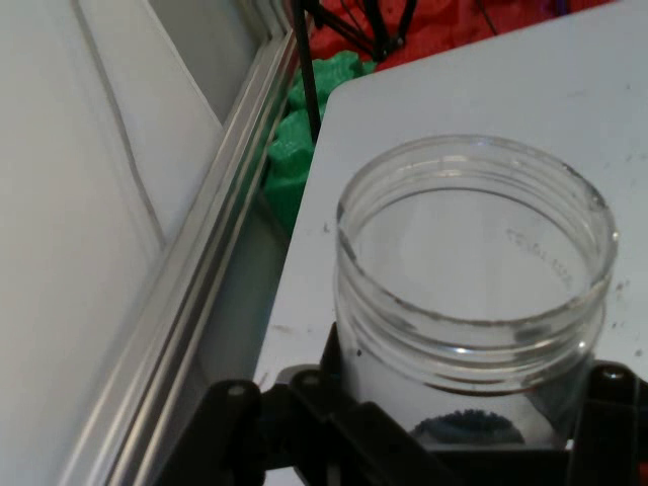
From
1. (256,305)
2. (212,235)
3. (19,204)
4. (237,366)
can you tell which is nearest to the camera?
(19,204)

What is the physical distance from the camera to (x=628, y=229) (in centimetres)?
48.5

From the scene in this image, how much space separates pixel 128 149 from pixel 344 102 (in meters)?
0.28

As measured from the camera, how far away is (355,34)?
905 millimetres

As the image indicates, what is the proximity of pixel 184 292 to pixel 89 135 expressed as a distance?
0.20m

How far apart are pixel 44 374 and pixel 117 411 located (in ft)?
0.26

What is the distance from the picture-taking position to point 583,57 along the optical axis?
0.66m

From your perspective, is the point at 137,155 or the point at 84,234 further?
the point at 137,155

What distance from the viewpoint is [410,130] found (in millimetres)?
697

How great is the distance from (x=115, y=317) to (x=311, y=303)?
0.24 meters

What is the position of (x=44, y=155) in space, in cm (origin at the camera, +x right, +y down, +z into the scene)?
(-28.0, -8.7, 61.7)

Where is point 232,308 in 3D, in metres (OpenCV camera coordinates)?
(-0.136, 0.097, 0.905)

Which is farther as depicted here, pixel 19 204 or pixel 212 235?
pixel 212 235

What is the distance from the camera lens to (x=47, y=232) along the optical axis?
607 millimetres

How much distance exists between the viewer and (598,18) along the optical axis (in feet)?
2.30

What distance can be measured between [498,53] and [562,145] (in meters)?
0.21

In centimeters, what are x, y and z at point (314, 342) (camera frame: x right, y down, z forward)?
(-0.9, 8.6, 52.6)

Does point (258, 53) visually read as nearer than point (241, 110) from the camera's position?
No

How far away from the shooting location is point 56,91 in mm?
644

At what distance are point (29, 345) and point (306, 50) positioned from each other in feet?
1.60

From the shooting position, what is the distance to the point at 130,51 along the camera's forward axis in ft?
2.50

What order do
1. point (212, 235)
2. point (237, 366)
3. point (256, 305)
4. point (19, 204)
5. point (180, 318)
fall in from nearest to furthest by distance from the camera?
point (19, 204) < point (180, 318) < point (212, 235) < point (237, 366) < point (256, 305)

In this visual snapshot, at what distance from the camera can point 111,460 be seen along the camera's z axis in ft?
1.75
